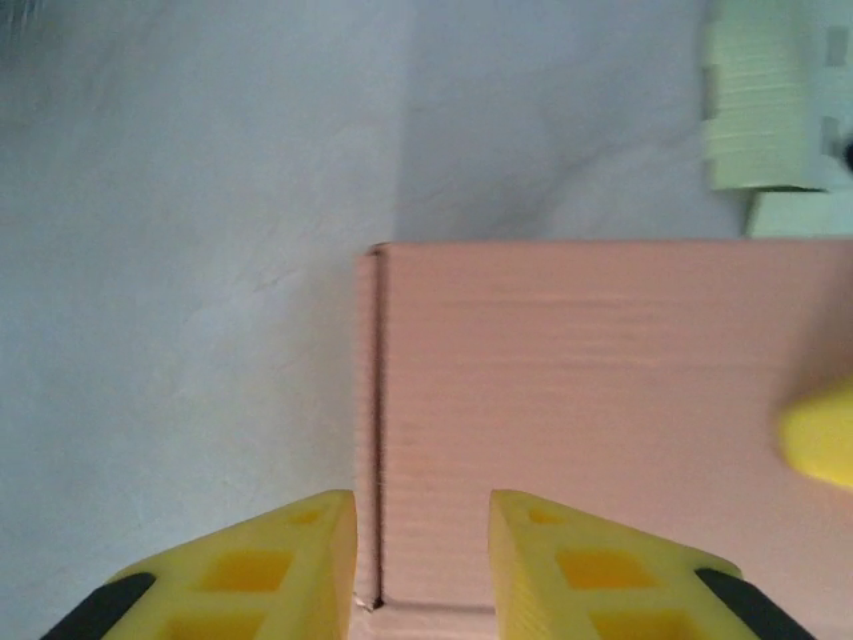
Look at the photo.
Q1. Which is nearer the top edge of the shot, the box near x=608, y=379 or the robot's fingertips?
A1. The box near x=608, y=379

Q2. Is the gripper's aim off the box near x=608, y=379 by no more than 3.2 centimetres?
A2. Nope

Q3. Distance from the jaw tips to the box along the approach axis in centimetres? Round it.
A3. About 5 centimetres

